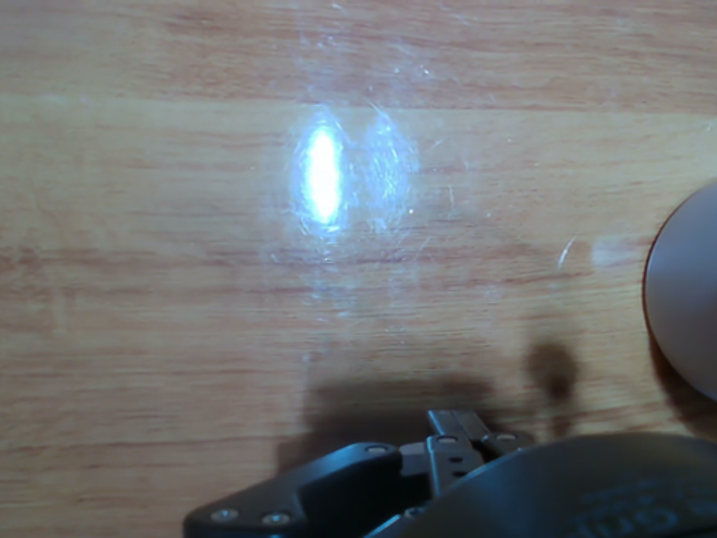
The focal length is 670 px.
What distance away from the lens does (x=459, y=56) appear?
1.213ft

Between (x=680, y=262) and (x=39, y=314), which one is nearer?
(x=680, y=262)

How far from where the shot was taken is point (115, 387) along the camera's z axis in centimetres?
36.4

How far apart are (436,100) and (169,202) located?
15.6 cm

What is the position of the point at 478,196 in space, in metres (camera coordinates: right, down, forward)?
(0.065, -0.039, 0.370)

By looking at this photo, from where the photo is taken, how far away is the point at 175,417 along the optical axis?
36.4 cm

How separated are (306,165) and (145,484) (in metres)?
0.20

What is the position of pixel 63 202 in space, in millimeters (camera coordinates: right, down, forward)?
(-160, -36, 363)

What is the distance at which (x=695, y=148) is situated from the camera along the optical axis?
374mm

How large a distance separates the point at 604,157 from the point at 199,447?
0.887 feet

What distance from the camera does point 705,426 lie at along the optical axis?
37.5 centimetres

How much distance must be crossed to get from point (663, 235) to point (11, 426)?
36.6cm

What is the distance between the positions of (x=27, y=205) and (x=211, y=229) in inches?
3.94

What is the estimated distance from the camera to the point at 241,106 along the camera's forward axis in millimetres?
366

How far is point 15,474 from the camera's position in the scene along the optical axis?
1.189 feet

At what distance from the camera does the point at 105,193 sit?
36.4 cm

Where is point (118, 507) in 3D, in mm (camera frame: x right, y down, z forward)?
(-130, 129, 364)

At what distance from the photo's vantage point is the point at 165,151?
0.36 metres

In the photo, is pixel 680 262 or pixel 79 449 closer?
pixel 680 262

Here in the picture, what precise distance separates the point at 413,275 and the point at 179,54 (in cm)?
17.5
